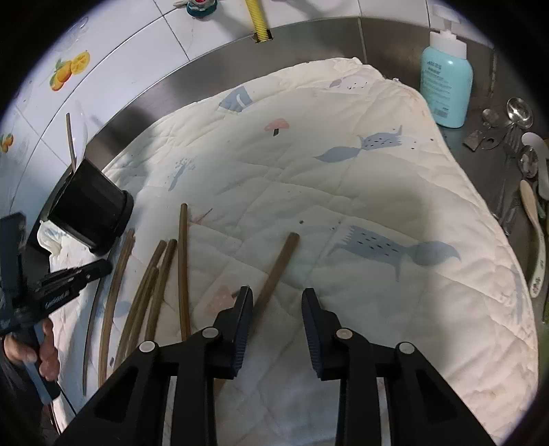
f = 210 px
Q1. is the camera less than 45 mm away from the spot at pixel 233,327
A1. Nope

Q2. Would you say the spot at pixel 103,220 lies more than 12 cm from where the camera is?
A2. Yep

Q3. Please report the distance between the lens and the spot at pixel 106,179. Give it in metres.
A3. 0.219 m

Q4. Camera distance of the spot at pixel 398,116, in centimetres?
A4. 15.6 cm

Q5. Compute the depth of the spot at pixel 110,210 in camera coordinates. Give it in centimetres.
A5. 21.9 cm

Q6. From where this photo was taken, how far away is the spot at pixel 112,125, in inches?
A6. 9.4 in

